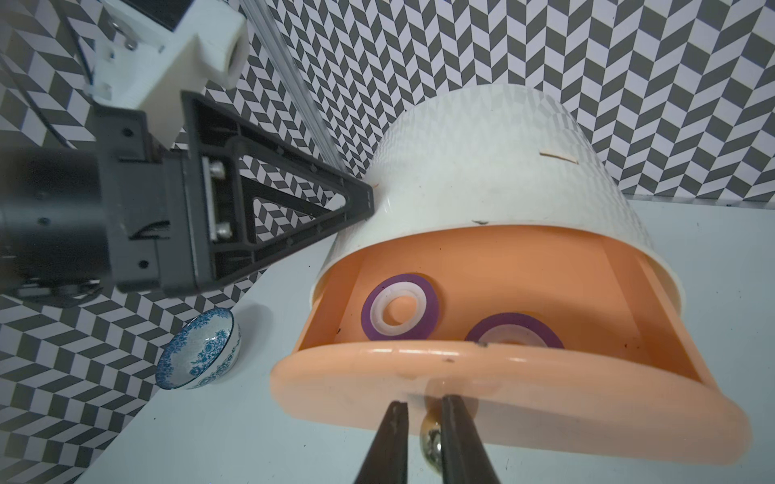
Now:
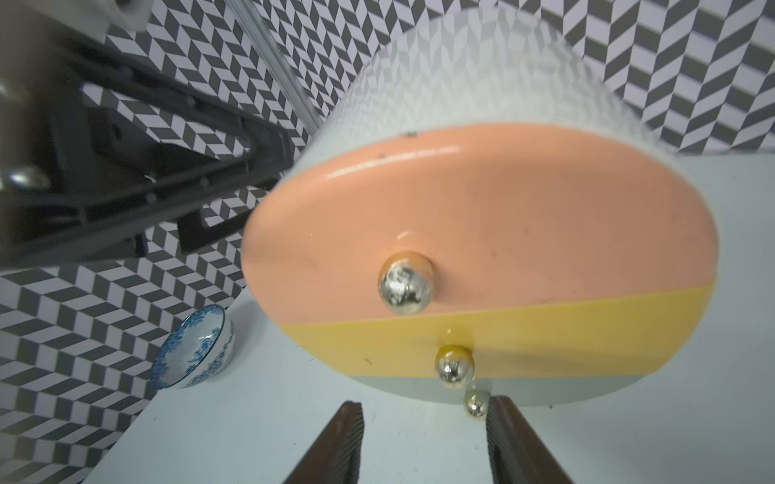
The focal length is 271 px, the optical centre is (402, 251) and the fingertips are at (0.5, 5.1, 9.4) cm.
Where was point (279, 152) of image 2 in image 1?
[366, 204]
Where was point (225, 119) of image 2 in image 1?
[330, 179]
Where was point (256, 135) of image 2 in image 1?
[352, 192]
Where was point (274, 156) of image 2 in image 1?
[362, 208]
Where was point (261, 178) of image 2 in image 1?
[352, 223]
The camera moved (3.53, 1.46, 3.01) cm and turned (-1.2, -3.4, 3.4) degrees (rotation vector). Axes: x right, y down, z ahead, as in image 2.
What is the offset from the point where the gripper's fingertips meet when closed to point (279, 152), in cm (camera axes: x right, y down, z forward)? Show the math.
Match in image 1: (366, 204)
Lens distortion: small
With the camera's turn undone = (366, 204) rotated by (1.2, 3.4, -3.4) degrees = (379, 200)
Parallax in x = 379 − 279 = 100 px
Pixels from centre = 379 − 402 = -23 px
Depth = (focal length × move right − pixels from centre × move ahead) ÷ parallax = (271 × 3.53 − (-23) × 3.01) ÷ 100 = (956.63 − (-69.23)) ÷ 100 = 1025.86 ÷ 100 = 10.3 cm
Right of the camera ≈ -4.7 cm
Down from the camera ≈ -3.5 cm
From the fingertips = (right, down, depth) − fingertips = (-4.7, -3.5, 10.3) − (0.5, 5.1, 9.4) = (-5.2, -8.6, 0.9) cm
Would closing now pinch that exact spot? no
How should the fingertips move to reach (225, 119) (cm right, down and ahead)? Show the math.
Match in image 1: (330, 179)
Lens distortion: small
With the camera's turn undone = (330, 179) rotated by (1.2, 3.4, -3.4) degrees = (342, 178)
Parallax in x = 342 − 225 = 117 px
Pixels from centre = 342 − 402 = -60 px
Depth = (focal length × move right − pixels from centre × move ahead) ÷ parallax = (271 × 3.53 − (-60) × 3.01) ÷ 117 = (956.63 − (-180.6)) ÷ 117 = 1137.23 ÷ 117 = 9.7 cm
Right of the camera ≈ -6.4 cm
Down from the camera ≈ -4.5 cm
From the fingertips = (right, down, depth) − fingertips = (-6.4, -4.5, 9.7) − (0.5, 5.1, 9.4) = (-6.9, -9.6, 0.3) cm
Would closing now pinch that exact spot? no
